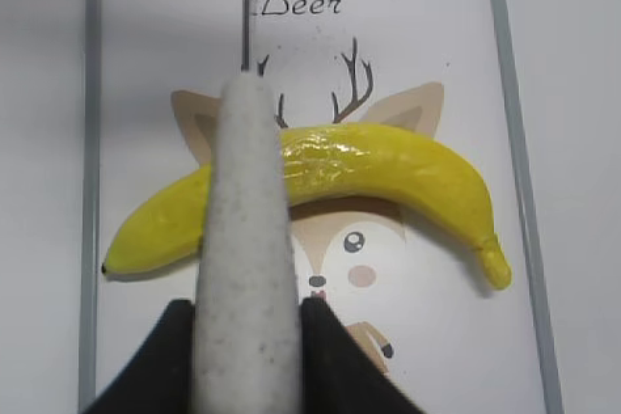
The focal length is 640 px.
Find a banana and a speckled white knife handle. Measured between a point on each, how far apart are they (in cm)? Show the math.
Banana: at (358, 178), depth ≈ 29.3 cm
Speckled white knife handle: at (246, 257), depth ≈ 10.4 cm
Gap across the image ≈ 5.4 cm
Depth gap = 29.3 - 10.4 = 18.9 cm
Total distance = √(gap across the image² + depth gap²) = √(5.4² + 18.9²) = 19.7 cm
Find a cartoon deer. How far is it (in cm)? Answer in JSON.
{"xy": [358, 244], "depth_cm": 31.6}
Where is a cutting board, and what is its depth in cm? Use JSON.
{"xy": [163, 46], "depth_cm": 34.2}
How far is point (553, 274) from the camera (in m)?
0.32
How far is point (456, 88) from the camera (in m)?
0.34
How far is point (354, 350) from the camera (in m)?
0.10
